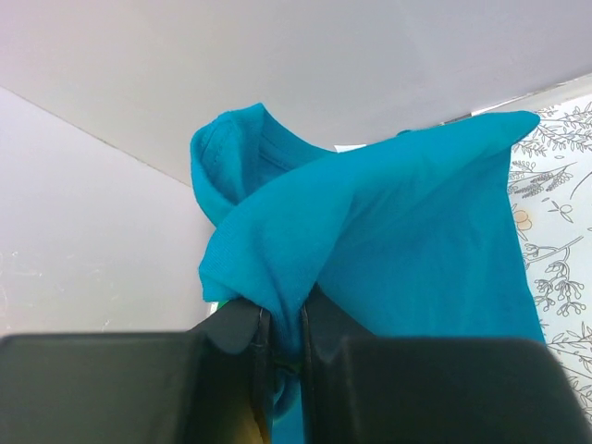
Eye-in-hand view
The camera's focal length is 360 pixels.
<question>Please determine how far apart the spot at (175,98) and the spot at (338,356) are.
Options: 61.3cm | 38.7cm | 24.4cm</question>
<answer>38.7cm</answer>
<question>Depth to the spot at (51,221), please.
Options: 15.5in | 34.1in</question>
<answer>15.5in</answer>
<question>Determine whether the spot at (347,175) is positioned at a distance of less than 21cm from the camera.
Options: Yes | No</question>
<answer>Yes</answer>
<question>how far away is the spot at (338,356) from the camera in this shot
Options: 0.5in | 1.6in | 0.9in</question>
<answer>1.6in</answer>
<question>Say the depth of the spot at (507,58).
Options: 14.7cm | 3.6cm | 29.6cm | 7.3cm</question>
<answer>29.6cm</answer>
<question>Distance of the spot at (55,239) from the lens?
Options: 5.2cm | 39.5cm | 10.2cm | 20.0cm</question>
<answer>39.5cm</answer>
